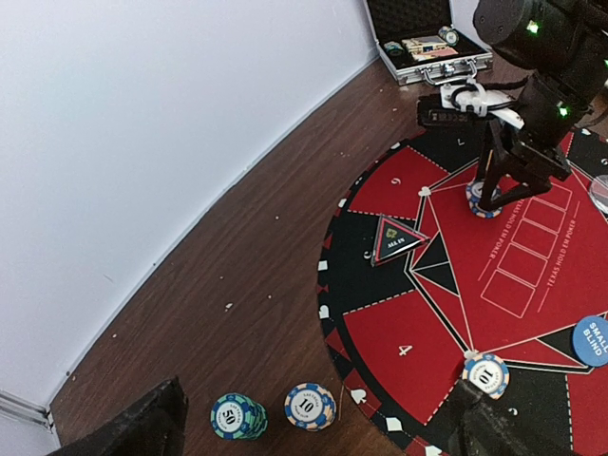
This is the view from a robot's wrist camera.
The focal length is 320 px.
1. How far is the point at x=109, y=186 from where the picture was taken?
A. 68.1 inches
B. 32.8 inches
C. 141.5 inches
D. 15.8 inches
D
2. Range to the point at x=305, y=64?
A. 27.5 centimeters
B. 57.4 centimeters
B
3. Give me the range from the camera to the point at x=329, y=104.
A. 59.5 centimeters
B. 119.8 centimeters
A
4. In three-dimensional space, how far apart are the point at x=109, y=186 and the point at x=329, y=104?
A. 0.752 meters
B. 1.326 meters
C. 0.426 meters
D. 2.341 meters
C
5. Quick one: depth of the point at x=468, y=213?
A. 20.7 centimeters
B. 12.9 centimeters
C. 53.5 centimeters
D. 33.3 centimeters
D
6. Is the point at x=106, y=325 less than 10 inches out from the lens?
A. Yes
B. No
B
